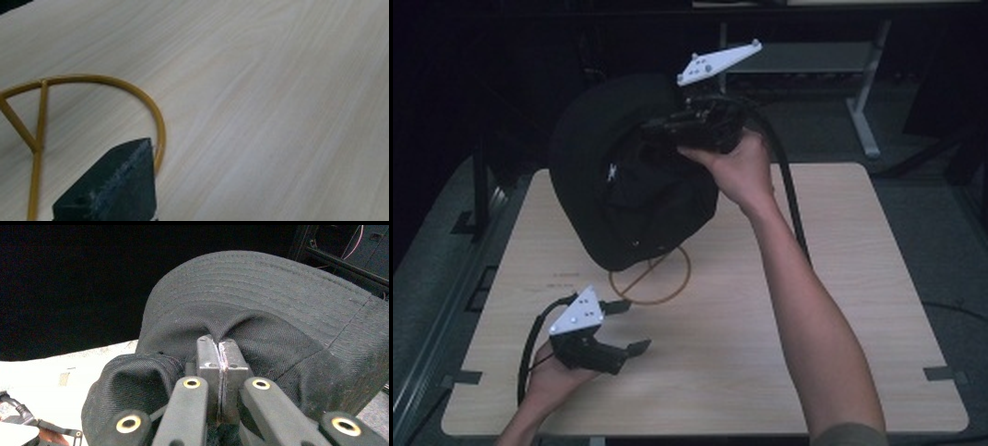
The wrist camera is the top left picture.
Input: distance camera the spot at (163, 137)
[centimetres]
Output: 23.2 cm.
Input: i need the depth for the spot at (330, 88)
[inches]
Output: 9.9 in.
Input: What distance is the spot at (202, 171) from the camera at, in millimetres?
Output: 209 mm.
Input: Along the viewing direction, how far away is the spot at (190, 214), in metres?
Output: 0.188 m.
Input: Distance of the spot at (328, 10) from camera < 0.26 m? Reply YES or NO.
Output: NO.
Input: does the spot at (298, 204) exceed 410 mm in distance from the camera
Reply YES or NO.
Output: NO.
